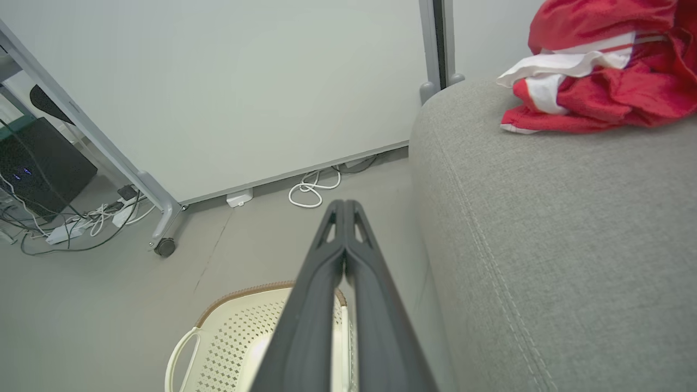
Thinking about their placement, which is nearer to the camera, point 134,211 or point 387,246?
point 387,246

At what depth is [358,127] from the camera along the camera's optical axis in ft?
2.59

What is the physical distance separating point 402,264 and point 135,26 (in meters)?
0.84

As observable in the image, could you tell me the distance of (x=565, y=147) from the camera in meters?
0.24

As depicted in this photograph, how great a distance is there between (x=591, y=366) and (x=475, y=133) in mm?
239

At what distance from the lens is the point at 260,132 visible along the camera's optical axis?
2.614ft

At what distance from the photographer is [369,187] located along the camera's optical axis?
2.771 feet

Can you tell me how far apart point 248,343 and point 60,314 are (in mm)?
825

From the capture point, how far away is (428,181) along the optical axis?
34.8 cm

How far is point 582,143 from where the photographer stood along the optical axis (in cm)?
23.3

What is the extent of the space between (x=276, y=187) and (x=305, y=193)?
0.470ft

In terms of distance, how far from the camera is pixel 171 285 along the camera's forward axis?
0.79 metres

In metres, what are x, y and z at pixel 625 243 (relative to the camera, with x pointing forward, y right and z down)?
(0.167, 0.186, 0.033)

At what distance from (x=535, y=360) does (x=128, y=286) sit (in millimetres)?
1092

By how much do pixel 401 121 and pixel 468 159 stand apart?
0.52 m

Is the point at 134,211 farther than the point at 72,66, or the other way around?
the point at 134,211

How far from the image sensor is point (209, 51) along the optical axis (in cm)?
64.3

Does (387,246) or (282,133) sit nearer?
(387,246)

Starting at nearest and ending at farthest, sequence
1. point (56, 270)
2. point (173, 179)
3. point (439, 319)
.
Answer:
point (439, 319) → point (173, 179) → point (56, 270)

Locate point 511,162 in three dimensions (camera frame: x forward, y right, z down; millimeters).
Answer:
(256, 160, -31)

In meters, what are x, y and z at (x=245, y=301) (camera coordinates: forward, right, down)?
(0.503, -0.191, 0.205)

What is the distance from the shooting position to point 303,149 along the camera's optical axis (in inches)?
33.07

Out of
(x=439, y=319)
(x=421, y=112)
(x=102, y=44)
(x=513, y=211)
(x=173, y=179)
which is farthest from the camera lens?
(x=173, y=179)
